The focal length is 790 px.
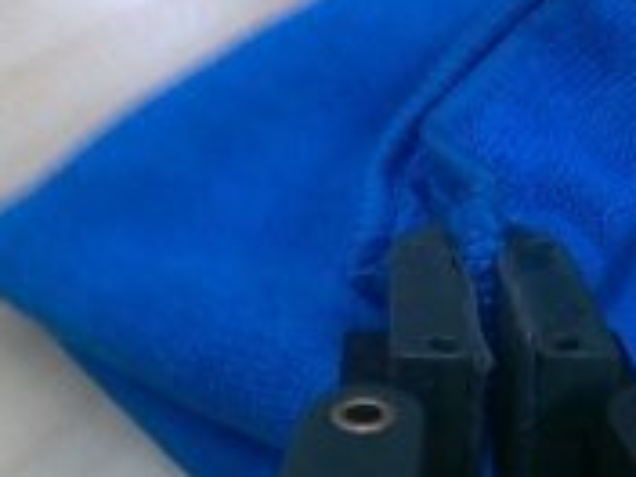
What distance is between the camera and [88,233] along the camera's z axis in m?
0.152

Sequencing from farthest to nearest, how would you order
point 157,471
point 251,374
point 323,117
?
point 323,117 > point 157,471 > point 251,374

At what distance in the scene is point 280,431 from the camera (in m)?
0.118

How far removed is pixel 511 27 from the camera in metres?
0.139

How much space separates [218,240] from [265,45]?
0.050 m

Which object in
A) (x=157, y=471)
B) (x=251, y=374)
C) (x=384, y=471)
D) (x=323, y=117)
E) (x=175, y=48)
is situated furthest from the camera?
(x=175, y=48)

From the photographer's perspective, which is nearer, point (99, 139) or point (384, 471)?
point (384, 471)

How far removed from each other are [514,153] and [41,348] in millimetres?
100

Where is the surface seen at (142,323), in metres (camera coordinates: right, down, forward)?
(-0.030, 0.015, 0.140)

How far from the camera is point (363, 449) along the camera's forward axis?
6.4 centimetres

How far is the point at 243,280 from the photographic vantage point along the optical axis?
5.61 inches

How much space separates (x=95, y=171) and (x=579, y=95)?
0.308ft

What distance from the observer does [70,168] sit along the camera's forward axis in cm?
16.1

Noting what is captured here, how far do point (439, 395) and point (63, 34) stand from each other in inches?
6.61

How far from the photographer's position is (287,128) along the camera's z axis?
16.6cm

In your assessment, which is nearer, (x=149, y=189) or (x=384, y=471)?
(x=384, y=471)

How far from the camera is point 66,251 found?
150 mm

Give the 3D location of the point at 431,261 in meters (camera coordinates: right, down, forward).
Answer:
(0.014, 0.003, 0.093)

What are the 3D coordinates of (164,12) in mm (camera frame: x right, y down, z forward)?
(-40, -60, 212)

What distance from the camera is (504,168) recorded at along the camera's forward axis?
0.394ft

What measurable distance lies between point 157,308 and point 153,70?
8.1 centimetres

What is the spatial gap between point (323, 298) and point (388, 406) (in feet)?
0.224

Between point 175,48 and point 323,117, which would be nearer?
point 323,117
